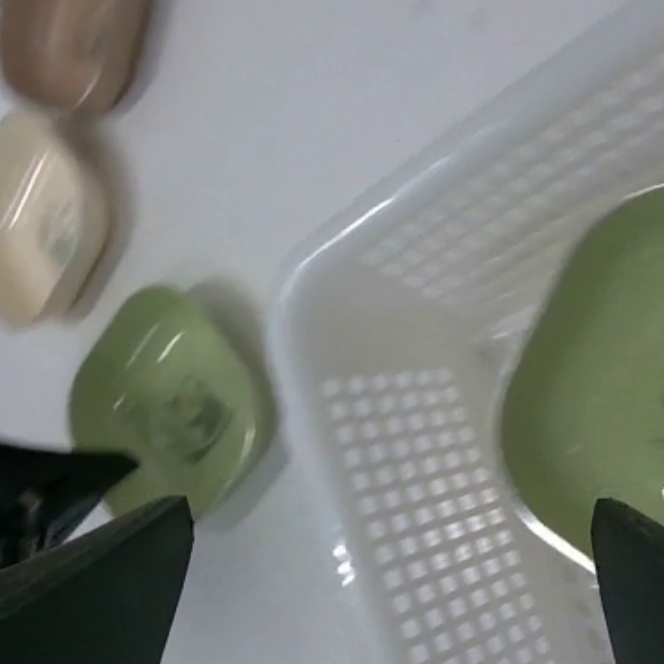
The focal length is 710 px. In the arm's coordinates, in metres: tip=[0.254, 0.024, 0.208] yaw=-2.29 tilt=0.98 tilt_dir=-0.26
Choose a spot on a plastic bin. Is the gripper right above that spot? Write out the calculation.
Plastic bin: at (418, 592)
Where the gripper would land: (631, 460)
Offset right in the image ≈ -0.069 m
Offset up in the image ≈ -0.053 m
Image right, in the arm's axes = (cos(yaw), sin(yaw)) = (cos(-2.29), sin(-2.29)) = (-0.659, -0.752)
Image up, in the arm's axes = (-sin(yaw), cos(yaw)) = (0.752, -0.659)
Move = offset right × image right + offset up × image up = -0.069 × (-0.659, -0.752) + (-0.053) × (0.752, -0.659) = (0.006, 0.087) m
Goal = tip + move = (0.254, 0.024) + (0.006, 0.087) = (0.260, 0.111) m
Distance to move = √(0.006² + 0.087²) = 0.087 m
Lined up (within 0.02 m)? 0.087 ≥ 0.02, so no
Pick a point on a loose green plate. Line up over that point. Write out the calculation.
Loose green plate: at (168, 403)
Where the gripper would land: (631, 460)
Offset right in the image ≈ -0.318 m
Offset up in the image ≈ 0.023 m
Image right, in the arm's axes = (cos(yaw), sin(yaw)) = (cos(-2.29), sin(-2.29)) = (-0.659, -0.752)
Image up, in the arm's axes = (-sin(yaw), cos(yaw)) = (0.752, -0.659)
Move = offset right × image right + offset up × image up = -0.318 × (-0.659, -0.752) + 0.023 × (0.752, -0.659) = (0.227, 0.224) m
Goal = tip + move = (0.254, 0.024) + (0.227, 0.224) = (0.481, 0.248) m
Distance to move = √(0.227² + 0.224²) = 0.319 m
Lined up before moving (within 0.02 m)? 0.319 ≥ 0.02, so no
